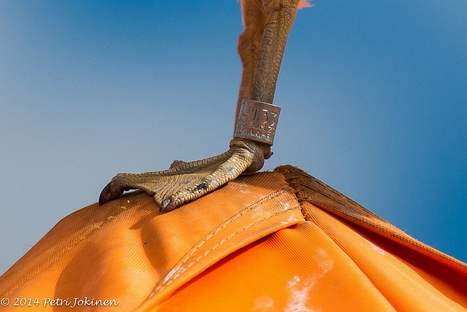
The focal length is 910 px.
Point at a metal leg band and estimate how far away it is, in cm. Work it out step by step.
Location: (257, 121)
Opposite edges: (234, 138), (278, 106)
Apparent span = sqrt((278 - 234)^2 + (138 - 106)^2) = 54 px
Real span ≈ 1.6 cm
Distance = focal length * real span / apparent span = 910 * 1.6 / 54 = 27.0 cm
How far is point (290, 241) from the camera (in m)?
0.220
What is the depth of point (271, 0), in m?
0.282
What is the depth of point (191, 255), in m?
0.213
